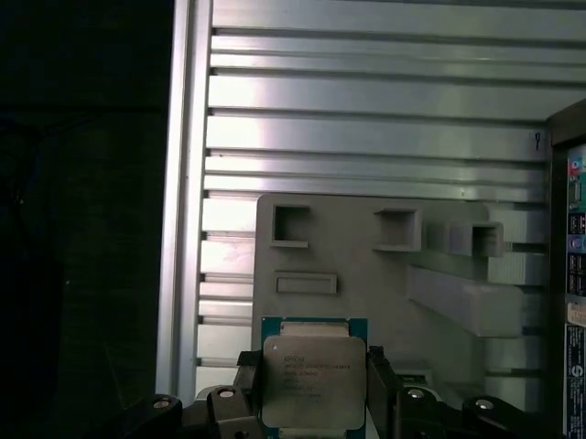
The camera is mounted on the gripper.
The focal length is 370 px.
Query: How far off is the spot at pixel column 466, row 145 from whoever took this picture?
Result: 34.8cm
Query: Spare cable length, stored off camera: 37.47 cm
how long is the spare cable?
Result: 37.47 cm
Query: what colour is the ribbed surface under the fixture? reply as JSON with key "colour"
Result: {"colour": "silver"}
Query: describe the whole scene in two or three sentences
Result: A grey plate with raised rectangular holders sits on a silver ribbed metal surface, and black gripper fingers hold a processor at the bottom of the view. The left side is mostly dark, beyond the edge of the metal surface. Part of a circuit board with a dark frame beside it shows at the right edge.
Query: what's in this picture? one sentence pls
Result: A black gripper holds a square chip with a metal lid over a grey plastic fixture on a ribbed metal surface.
